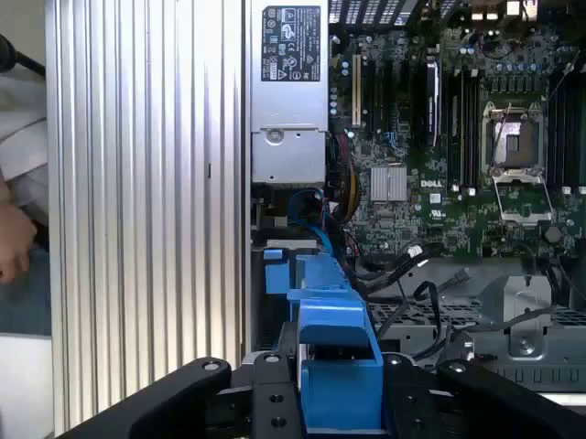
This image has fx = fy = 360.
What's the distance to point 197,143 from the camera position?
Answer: It's roughly 48.1cm from the lens.
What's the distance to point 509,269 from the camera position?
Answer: It's roughly 46.0cm from the lens.
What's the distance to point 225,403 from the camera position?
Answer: It's roughly 10.2cm from the lens.
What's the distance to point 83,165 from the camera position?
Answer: It's roughly 47.9cm from the lens.
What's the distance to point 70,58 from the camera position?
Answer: It's roughly 47.7cm from the lens.
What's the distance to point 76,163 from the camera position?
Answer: It's roughly 48.3cm from the lens.
